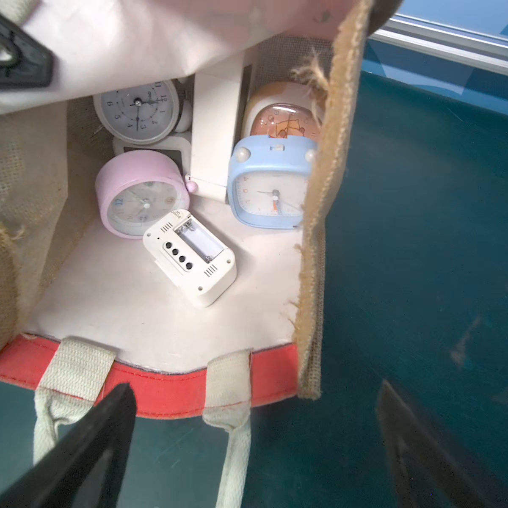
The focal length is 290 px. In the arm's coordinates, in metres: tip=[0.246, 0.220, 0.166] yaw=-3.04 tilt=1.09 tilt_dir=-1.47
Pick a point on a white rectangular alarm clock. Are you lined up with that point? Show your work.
White rectangular alarm clock: at (192, 256)
Spot straight below the gripper: (252, 440)
Error right in the image ≈ -0.053 m
Error up in the image ≈ 0.128 m
Image right, in the arm's axes = (cos(yaw), sin(yaw)) = (cos(-3.04), sin(-3.04)) = (-0.995, -0.101)
Image up, in the arm's axes = (-sin(yaw), cos(yaw)) = (0.101, -0.995)
Move = error right × image right + error up × image up = -0.053 × (-0.995, -0.101) + 0.128 × (0.101, -0.995) = (0.066, -0.122) m
Target = tip + move = (0.246, 0.220) + (0.066, -0.122) = (0.312, 0.098) m
Length of the move = √(0.066² + (-0.122)²) = 0.139 m
Lined up (within 0.02 m)? 0.139 ≥ 0.02, so no
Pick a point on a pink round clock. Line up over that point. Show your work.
Pink round clock: at (138, 182)
Spot straight below the gripper: (252, 440)
Error right in the image ≈ -0.102 m
Error up in the image ≈ 0.178 m
Image right, in the arm's axes = (cos(yaw), sin(yaw)) = (cos(-3.04), sin(-3.04)) = (-0.995, -0.101)
Image up, in the arm's axes = (-sin(yaw), cos(yaw)) = (0.101, -0.995)
Move = error right × image right + error up × image up = -0.102 × (-0.995, -0.101) + 0.178 × (0.101, -0.995) = (0.119, -0.167) m
Target = tip + move = (0.246, 0.220) + (0.119, -0.167) = (0.365, 0.053) m
Length of the move = √(0.119² + (-0.167)²) = 0.205 m
Lined up to begin with (within 0.02 m)? 0.205 ≥ 0.02, so no
